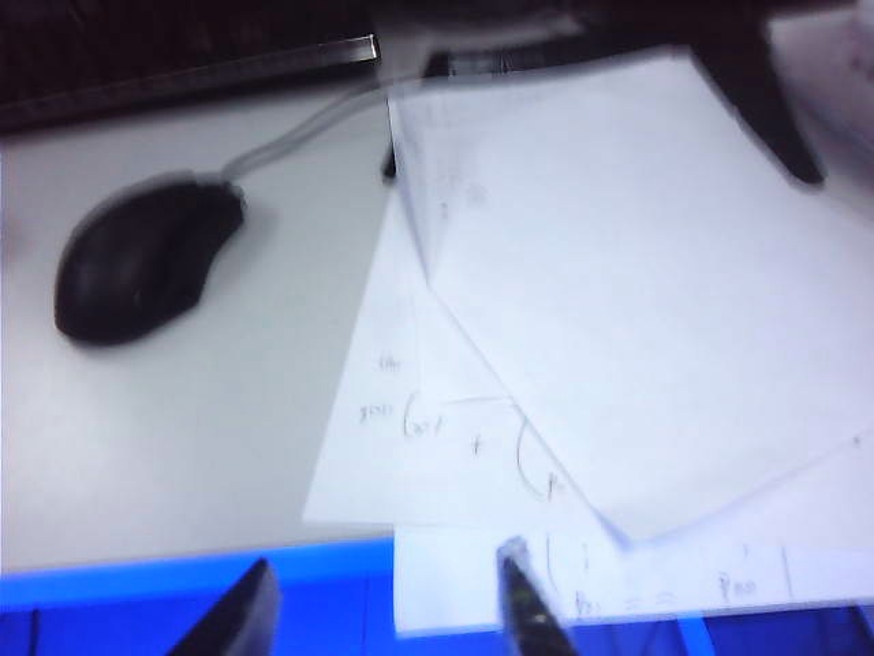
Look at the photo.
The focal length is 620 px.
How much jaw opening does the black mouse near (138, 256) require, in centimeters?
6.7cm
